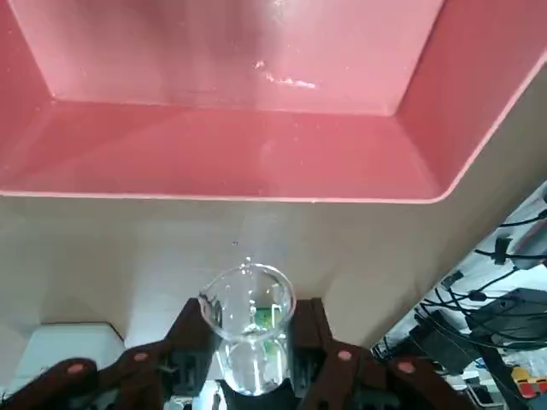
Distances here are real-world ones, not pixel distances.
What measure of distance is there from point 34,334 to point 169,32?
0.627 meters

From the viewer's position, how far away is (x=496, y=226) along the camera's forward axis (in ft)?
1.539

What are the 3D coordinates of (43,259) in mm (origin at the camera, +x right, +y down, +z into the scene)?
(-323, 71, 454)

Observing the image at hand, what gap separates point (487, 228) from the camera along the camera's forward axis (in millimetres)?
471

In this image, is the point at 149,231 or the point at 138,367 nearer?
the point at 138,367

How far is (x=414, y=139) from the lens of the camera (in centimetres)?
28.0

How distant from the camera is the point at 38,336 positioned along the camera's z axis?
23.61 inches

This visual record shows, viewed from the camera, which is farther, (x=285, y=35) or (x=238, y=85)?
(x=238, y=85)

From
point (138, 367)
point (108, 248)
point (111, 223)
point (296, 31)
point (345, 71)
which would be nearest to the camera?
point (138, 367)

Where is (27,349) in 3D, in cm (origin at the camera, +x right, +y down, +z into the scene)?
(-44.3, 25.2, 58.4)

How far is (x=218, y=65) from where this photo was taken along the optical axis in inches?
10.26

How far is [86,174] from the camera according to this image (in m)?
0.230

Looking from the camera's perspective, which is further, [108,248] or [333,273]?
[333,273]

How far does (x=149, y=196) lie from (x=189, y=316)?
122mm

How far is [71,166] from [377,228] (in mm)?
364

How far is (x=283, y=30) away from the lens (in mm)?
244

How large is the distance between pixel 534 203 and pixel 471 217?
80 millimetres

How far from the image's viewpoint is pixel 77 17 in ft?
0.746

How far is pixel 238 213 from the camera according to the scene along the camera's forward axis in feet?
1.335

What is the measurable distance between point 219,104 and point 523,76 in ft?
0.704

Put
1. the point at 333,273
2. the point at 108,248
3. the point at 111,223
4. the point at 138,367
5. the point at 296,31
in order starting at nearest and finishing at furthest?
the point at 138,367 → the point at 296,31 → the point at 111,223 → the point at 108,248 → the point at 333,273

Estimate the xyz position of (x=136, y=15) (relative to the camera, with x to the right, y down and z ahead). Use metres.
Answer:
(-0.098, -0.135, 0.229)

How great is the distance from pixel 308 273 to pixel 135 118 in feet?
1.186
